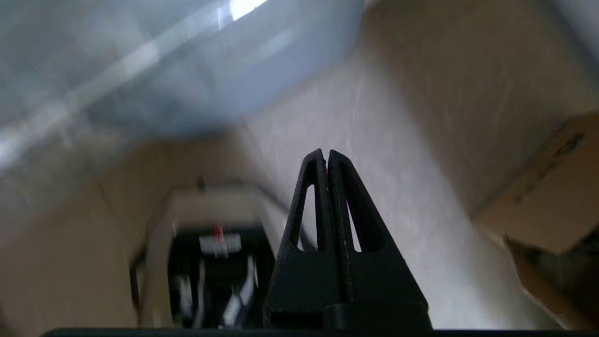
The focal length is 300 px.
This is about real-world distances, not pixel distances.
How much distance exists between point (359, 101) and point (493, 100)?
45.4 centimetres

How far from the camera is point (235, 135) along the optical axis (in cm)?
109.5

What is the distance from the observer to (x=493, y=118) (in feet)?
3.366

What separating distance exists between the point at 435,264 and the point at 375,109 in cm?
58.3

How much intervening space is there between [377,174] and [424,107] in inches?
11.20

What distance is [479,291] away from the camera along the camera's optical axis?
104.3 cm

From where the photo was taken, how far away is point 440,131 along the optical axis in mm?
1043

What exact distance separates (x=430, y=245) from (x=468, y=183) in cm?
25.0

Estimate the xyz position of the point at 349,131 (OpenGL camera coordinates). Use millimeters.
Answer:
(173, 137, -1070)

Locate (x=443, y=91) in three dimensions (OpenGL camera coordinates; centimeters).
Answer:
(49.6, 27.5, -104.2)

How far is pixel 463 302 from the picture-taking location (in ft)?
3.439

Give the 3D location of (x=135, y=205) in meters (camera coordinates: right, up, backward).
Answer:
(-0.621, -0.131, -1.128)

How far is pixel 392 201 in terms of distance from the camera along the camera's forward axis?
3.471 feet

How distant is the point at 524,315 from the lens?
1.036 meters

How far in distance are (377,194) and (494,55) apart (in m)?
0.626

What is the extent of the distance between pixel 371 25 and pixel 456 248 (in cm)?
82.9

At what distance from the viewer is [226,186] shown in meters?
1.105

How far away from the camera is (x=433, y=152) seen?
3.432 ft
